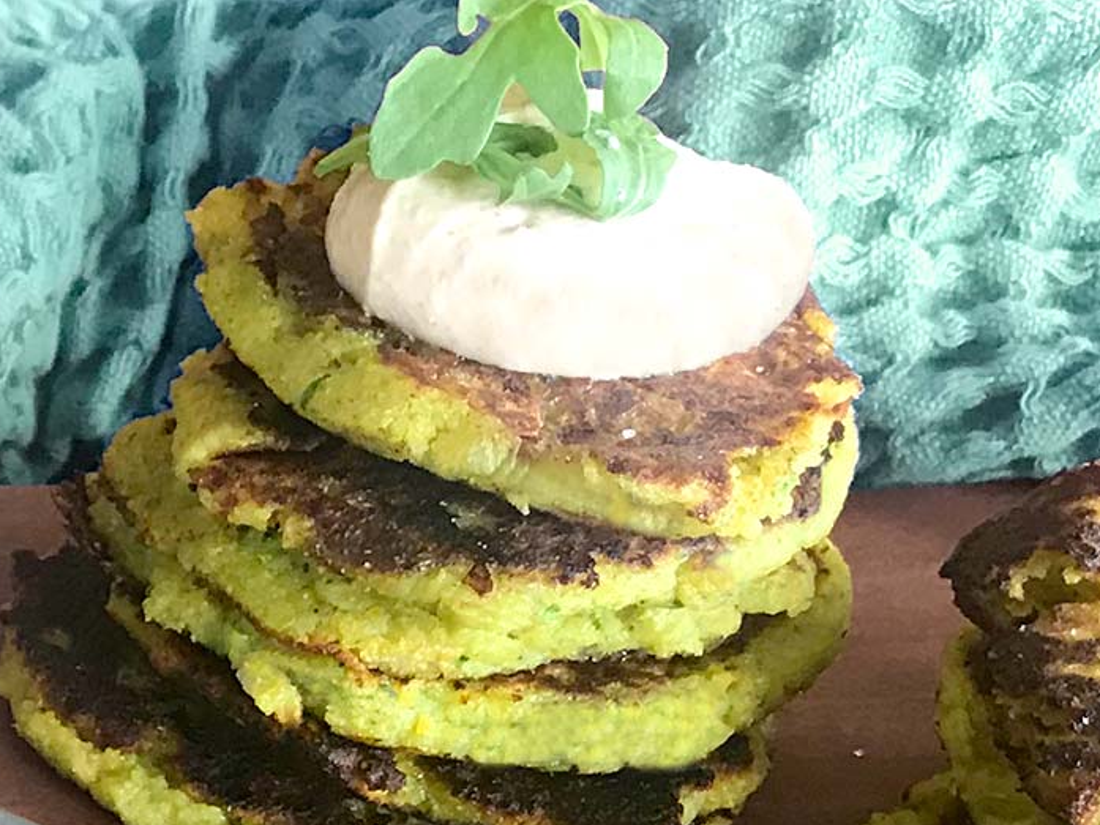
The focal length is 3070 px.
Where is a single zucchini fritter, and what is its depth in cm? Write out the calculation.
Location: (502, 704)
Edge pixels: (111, 604), (793, 696)
Size in pixels = sqrt((793 - 111)^2 + (696 - 604)^2) = 688 px
True size: about 8.1 cm
Distance = focal length * true size / size in pixels = 3070 * 8.1 / 688 = 36.1 cm
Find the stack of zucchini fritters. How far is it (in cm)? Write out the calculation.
Location: (436, 606)
Edge pixels: (10, 614), (848, 600)
Size in pixels = sqrt((848 - 10)^2 + (614 - 600)^2) = 838 px
True size: about 9.9 cm
Distance = focal length * true size / size in pixels = 3070 * 9.9 / 838 = 36.3 cm
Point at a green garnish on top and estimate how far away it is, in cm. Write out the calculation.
Location: (550, 79)
Edge pixels: (322, 160), (654, 93)
Size in pixels = sqrt((654 - 322)^2 + (160 - 93)^2) = 339 px
True size: about 3.9 cm
Distance = focal length * true size / size in pixels = 3070 * 3.9 / 339 = 35.3 cm
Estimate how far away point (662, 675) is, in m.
0.365
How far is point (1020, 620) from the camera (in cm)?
36.1
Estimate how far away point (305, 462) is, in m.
0.362
